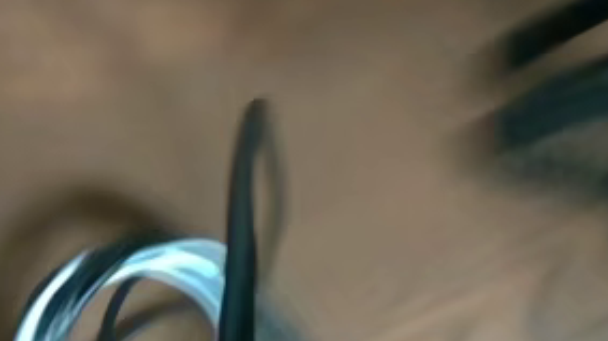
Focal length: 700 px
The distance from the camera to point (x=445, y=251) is 39.0 cm.
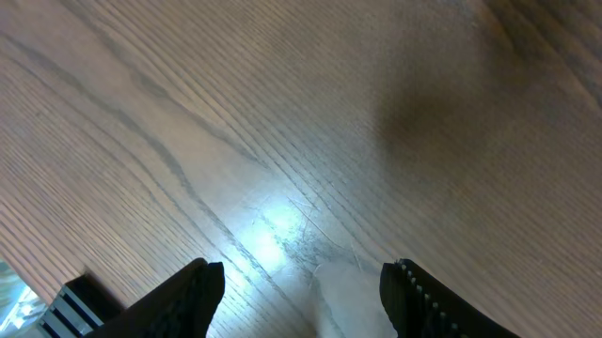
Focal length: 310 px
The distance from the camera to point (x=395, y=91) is 23.2 cm.
